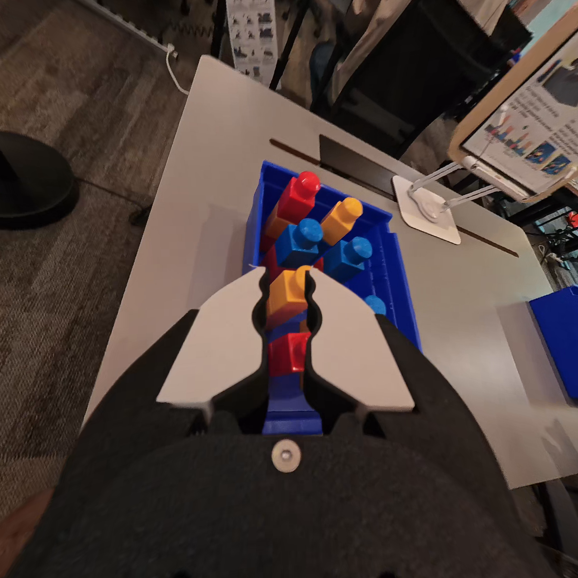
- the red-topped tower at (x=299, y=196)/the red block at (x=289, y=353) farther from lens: The red-topped tower
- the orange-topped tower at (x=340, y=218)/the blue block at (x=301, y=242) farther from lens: The orange-topped tower
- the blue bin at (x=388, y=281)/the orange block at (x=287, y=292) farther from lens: The blue bin
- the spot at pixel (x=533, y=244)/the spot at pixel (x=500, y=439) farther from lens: The spot at pixel (x=533, y=244)
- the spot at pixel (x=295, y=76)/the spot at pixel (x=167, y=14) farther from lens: The spot at pixel (x=295, y=76)
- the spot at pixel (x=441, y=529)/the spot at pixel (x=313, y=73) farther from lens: The spot at pixel (x=313, y=73)
